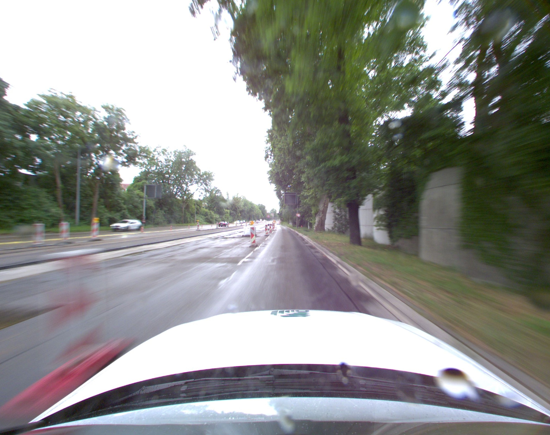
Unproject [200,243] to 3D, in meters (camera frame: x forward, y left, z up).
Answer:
(17.49, 5.41, -1.86)

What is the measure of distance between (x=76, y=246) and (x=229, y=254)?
916cm

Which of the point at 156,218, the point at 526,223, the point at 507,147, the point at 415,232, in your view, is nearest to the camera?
the point at 507,147

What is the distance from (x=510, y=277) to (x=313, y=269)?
5.32 meters

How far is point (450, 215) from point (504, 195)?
170 centimetres

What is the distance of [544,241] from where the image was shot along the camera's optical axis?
5582 millimetres

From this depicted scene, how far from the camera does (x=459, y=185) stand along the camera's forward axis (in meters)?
6.76

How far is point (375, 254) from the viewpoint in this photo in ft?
29.9

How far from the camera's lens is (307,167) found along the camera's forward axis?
14.1 meters

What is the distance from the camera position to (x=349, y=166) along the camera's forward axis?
1211 centimetres

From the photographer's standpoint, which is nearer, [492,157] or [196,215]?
[492,157]

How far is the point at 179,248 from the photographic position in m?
14.1

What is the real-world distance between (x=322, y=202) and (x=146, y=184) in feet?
117

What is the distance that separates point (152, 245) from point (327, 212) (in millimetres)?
21595

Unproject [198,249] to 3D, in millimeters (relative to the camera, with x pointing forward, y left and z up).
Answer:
(13350, 4238, -1773)

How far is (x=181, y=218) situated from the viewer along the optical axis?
192ft

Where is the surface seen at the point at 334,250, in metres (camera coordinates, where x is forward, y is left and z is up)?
(10.81, -2.79, -1.54)

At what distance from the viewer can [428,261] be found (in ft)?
27.4

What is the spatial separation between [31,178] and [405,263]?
1820 inches

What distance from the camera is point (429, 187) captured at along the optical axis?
8834mm

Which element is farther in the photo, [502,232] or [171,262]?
[171,262]

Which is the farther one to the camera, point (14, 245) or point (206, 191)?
point (206, 191)

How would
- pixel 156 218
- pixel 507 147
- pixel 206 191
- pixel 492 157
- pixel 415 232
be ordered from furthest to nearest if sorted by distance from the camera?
pixel 206 191 → pixel 156 218 → pixel 415 232 → pixel 492 157 → pixel 507 147
